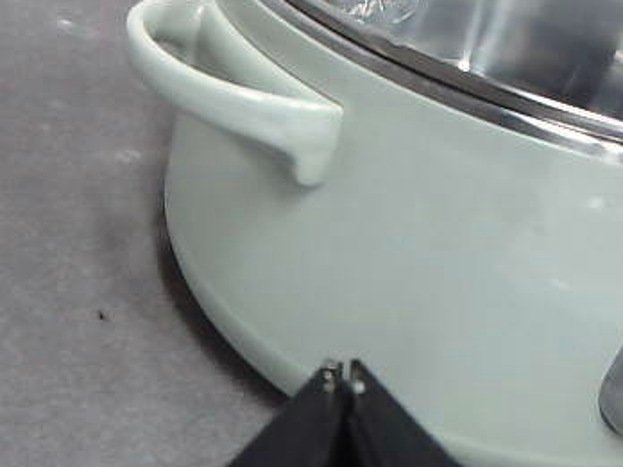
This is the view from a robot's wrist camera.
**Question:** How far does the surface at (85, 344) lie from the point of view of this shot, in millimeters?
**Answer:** approx. 297 millimeters

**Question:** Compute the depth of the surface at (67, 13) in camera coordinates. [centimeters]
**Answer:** approx. 51.6 centimeters

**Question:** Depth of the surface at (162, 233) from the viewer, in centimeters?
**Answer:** approx. 35.6 centimeters

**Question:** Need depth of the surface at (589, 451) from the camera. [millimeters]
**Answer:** approx. 247 millimeters

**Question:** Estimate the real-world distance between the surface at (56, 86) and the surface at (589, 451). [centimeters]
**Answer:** approx. 32.7 centimeters

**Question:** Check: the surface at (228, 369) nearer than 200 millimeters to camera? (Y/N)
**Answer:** N

